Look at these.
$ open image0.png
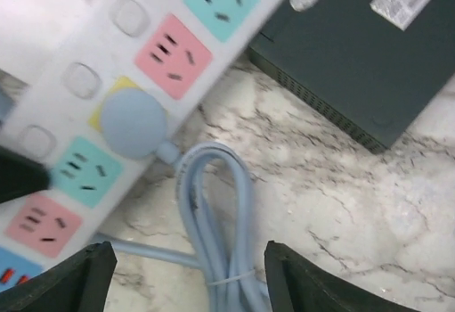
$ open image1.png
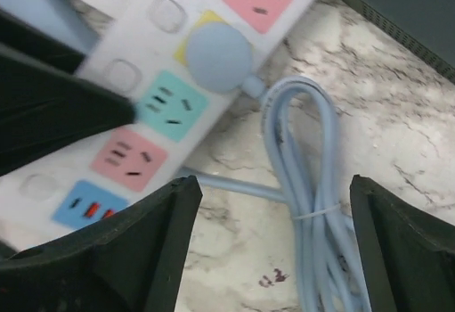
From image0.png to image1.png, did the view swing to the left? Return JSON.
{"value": "yes"}
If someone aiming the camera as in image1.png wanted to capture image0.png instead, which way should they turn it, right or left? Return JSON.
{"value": "right"}
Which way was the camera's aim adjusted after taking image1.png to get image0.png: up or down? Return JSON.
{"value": "up"}
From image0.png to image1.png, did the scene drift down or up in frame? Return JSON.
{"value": "up"}
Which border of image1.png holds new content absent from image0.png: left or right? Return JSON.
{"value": "left"}
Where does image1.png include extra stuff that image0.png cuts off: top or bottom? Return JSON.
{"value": "bottom"}
